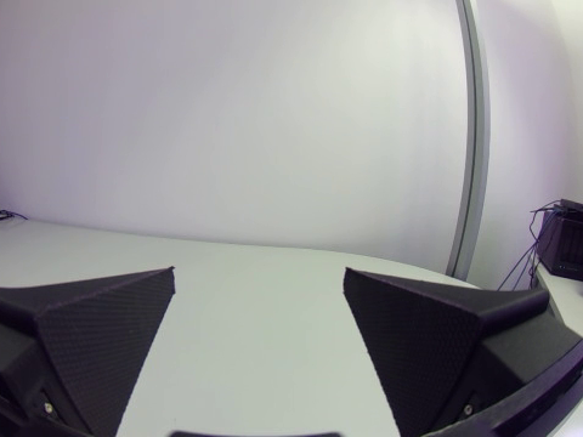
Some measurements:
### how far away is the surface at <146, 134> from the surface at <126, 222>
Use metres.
I get 0.283 metres.

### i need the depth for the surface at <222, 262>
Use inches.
Its depth is about 25.1 inches.

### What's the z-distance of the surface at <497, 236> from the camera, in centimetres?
I'd estimate 93.0 centimetres.

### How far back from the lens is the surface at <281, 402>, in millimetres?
I'd say 255 millimetres.

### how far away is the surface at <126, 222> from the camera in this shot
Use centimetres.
The camera is 75.3 centimetres from the surface at <126, 222>.

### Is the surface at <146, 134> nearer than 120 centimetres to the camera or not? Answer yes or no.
yes

